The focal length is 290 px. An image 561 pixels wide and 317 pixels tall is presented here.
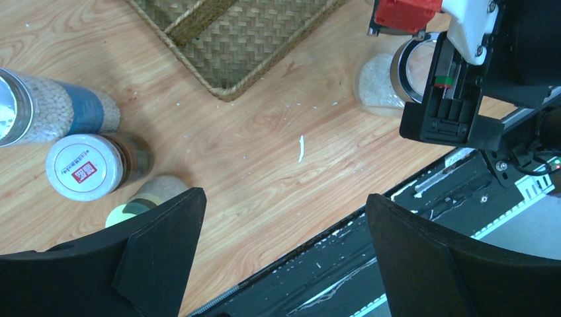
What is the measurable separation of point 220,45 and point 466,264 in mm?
343

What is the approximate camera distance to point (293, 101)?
35.9 centimetres

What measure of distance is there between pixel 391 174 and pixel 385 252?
0.283 meters

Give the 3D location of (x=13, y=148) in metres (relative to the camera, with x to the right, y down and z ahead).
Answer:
(-0.321, -0.015, 0.333)

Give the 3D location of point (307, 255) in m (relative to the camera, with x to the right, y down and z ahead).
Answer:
(0.030, 0.127, 0.385)

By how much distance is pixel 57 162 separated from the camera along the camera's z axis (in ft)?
0.820

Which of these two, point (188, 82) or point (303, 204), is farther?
point (303, 204)

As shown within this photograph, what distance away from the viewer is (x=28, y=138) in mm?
219

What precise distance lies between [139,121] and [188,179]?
0.091m

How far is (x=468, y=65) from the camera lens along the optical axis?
14.5cm

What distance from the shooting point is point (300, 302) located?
0.389 metres

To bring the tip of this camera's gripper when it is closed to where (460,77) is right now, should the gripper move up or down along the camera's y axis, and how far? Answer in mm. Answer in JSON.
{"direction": "up", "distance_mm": 62}

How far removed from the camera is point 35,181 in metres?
0.340

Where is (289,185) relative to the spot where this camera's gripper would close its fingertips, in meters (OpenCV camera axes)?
(0.006, 0.012, 0.222)

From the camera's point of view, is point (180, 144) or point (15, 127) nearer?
point (15, 127)

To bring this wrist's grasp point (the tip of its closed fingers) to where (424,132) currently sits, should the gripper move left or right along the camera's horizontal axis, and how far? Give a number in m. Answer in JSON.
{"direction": "right", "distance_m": 0.079}

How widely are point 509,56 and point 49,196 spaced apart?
0.459m

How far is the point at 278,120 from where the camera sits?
360mm

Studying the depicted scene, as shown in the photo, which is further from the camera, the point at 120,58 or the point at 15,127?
the point at 120,58

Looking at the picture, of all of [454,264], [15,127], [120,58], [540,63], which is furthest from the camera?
[120,58]

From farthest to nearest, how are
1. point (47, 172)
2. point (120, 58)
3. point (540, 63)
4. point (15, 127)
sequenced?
point (120, 58)
point (47, 172)
point (15, 127)
point (540, 63)

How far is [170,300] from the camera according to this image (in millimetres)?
110

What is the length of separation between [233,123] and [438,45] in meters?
0.251

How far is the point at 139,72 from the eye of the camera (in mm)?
337

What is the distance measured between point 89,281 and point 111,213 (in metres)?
0.214

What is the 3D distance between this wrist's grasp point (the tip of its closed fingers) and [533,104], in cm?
16.3

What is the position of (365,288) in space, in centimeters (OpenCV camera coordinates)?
(11.1, 17.7, 39.5)
